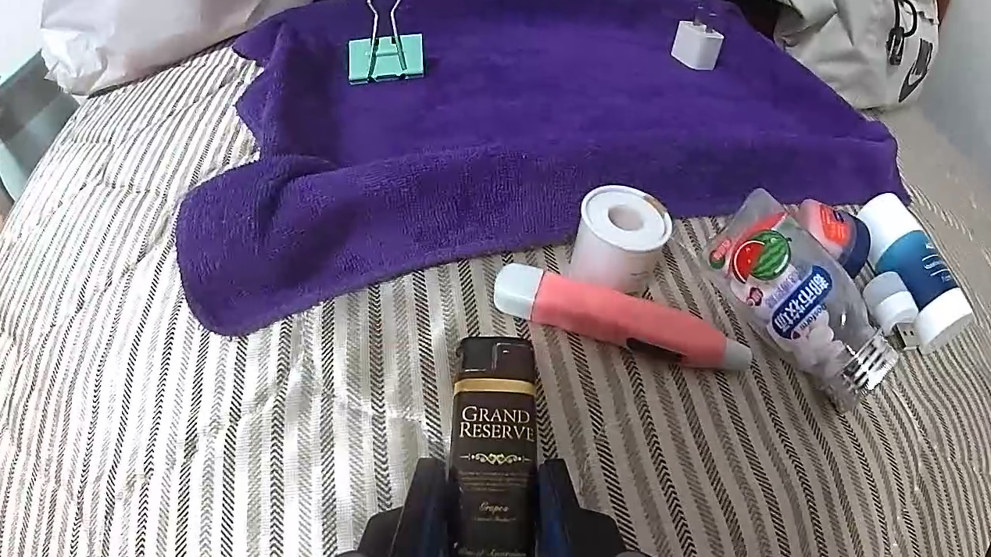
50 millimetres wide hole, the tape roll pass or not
yes
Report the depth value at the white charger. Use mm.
251 millimetres
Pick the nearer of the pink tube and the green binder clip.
the pink tube
